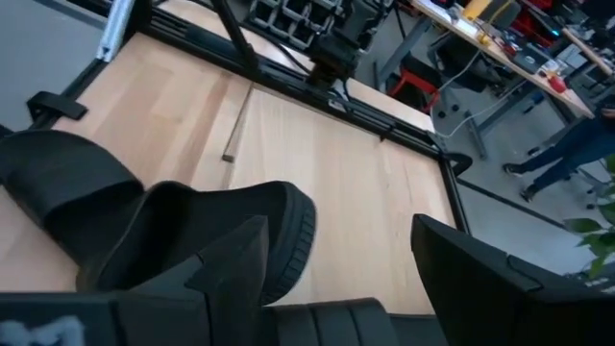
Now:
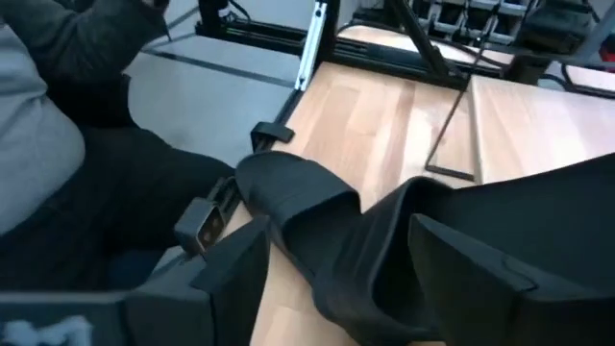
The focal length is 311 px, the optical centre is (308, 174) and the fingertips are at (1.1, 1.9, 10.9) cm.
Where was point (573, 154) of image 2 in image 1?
[304, 168]
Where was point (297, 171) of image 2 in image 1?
[77, 156]
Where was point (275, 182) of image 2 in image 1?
[45, 167]
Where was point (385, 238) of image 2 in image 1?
[123, 235]
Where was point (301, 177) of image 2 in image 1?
[78, 164]
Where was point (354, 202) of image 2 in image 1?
[136, 190]
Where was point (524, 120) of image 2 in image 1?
[279, 136]
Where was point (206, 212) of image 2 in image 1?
out of view
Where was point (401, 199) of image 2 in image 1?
[143, 201]
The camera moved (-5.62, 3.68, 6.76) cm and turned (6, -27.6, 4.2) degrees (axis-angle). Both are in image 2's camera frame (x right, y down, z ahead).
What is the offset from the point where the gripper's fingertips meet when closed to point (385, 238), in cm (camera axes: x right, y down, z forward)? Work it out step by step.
Same point in image 1: (123, 235)
Lens distortion: small
Without the rotation = (123, 235) rotated by (-6, 27.6, -4.2) degrees = (294, 266)
Parallax in x = 294 - 385 = -91 px
Pixels from centre = 294 - 308 = -14 px
Depth = (focal length * move right - pixels from centre * move ahead) / parallax = (311 * (-5.62) - (-14) * 6.76) / (-91) = (-1747.82 - (-94.64)) / (-91) = -1653.18 / (-91) = 18.2 cm
Right of the camera = (x - centre x) * depth / focal length = (385 - 308) * 18.2 / 311 = 4.5 cm
Down from the camera = (y - centre y) * depth / focal length = (238 - 174) * 18.2 / 311 = 3.7 cm
Offset = (right, down, depth) - fingertips = (4.5, 3.7, 18.2) - (1.1, 1.9, 10.9) = (3.4, 1.8, 7.3) cm
If I closed now, would that point be between the fingertips? no
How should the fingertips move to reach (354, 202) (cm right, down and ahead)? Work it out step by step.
Same point in image 1: (136, 190)
Lens distortion: small
Without the rotation = (136, 190) rotated by (-6, 27.6, -4.2) degrees = (302, 225)
Parallax in x = 302 - 354 = -52 px
Pixels from centre = 302 - 308 = -6 px
Depth = (focal length * move right - pixels from centre * move ahead) / parallax = (311 * (-5.62) - (-6) * 6.76) / (-52) = (-1747.82 - (-40.56)) / (-52) = -1707.26 / (-52) = 32.8 cm
Right of the camera = (x - centre x) * depth / focal length = (354 - 308) * 32.8 / 311 = 4.9 cm
Down from the camera = (y - centre y) * depth / focal length = (202 - 174) * 32.8 / 311 = 3.0 cm
Offset = (right, down, depth) - fingertips = (4.9, 3.0, 32.8) - (1.1, 1.9, 10.9) = (3.8, 1.1, 21.9) cm
If I closed now, would that point be between the fingertips? no
